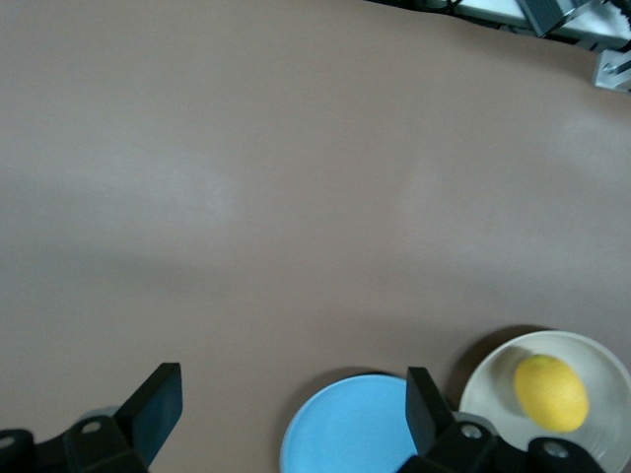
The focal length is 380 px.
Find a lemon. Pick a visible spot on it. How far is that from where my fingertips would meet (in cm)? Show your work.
Where the fingertips would meet: pixel (294, 385), depth ≈ 16.4 cm
Lemon: pixel (550, 393), depth ≈ 37.6 cm
Forward = object depth - fingertip depth = 37.6 - 16.4 = 21.2 cm
Right of the fingertips ≈ 24.0 cm
Down from the fingertips ≈ 9.0 cm
Total distance = √(forward² + right² + down²) = √(21.2² + 24.0² + 9.0²) = 33.3 cm
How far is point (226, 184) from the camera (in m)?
0.436
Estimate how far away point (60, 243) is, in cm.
43.5
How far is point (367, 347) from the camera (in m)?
0.442
